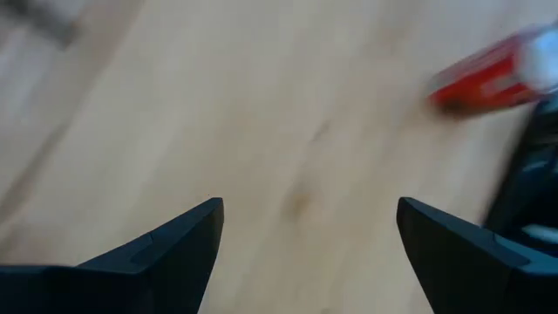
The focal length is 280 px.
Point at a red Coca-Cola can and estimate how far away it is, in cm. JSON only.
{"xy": [504, 78], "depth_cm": 24.5}
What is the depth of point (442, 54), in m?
0.348
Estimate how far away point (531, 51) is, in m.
0.226
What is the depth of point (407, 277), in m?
0.335
